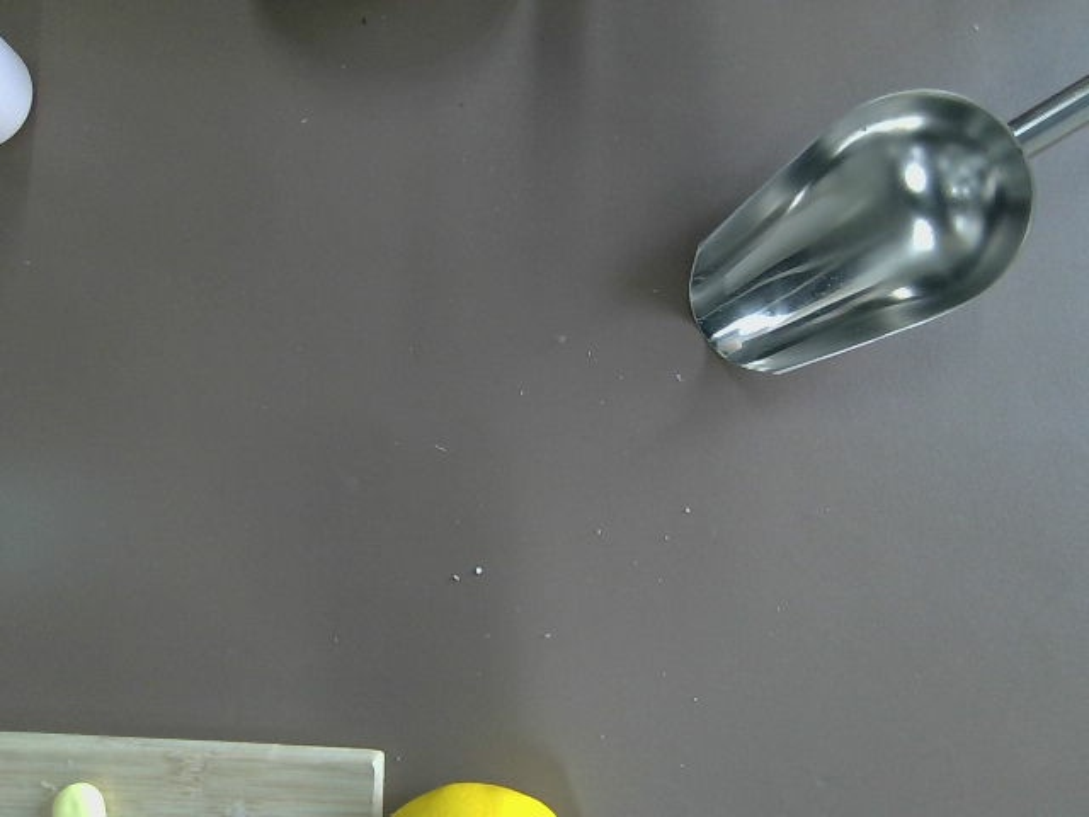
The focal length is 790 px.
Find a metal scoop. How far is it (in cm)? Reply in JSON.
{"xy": [902, 213], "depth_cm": 33.4}
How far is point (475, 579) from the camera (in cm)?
37.3
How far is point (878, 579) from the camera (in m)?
0.369
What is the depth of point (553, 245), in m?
0.382
